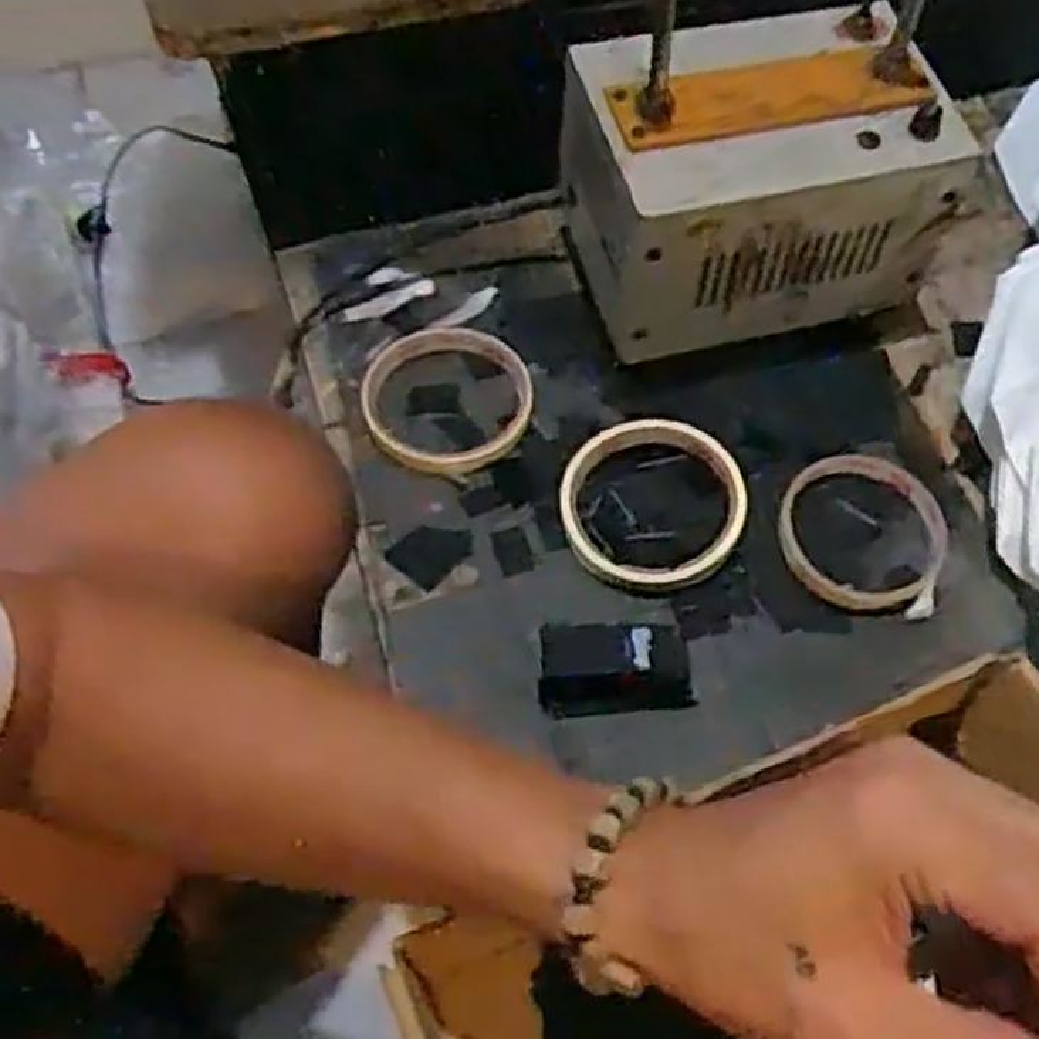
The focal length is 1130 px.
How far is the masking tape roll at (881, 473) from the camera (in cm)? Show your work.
Endpoints: (777, 533), (949, 533)
Real size ≈ 8.5 cm
Size in pixels = 949 - 777 = 172 px
Distance from the camera = focal length × real size / size in pixels = 1130 × 8.5 / 172 = 55.8 cm
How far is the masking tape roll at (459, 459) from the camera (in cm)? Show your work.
Endpoints: (359, 402), (534, 402)
Real size ≈ 8.9 cm
Size in pixels = 534 - 359 = 175 px
Distance from the camera = focal length × real size / size in pixels = 1130 × 8.9 / 175 = 57.5 cm
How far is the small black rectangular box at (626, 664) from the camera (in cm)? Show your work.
Endpoints: (539, 674), (691, 669)
Real size ≈ 6.7 cm
Size in pixels = √((691 - 539)² + (674 - 669)²) = 152 px
Distance from the camera = focal length × real size / size in pixels = 1130 × 6.7 / 152 = 49.8 cm
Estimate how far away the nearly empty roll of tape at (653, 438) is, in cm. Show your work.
Endpoints: (558, 504), (749, 504)
Real size ≈ 9.3 cm
Size in pixels = 749 - 558 = 191 px
Distance from the camera = focal length × real size / size in pixels = 1130 × 9.3 / 191 = 55.0 cm
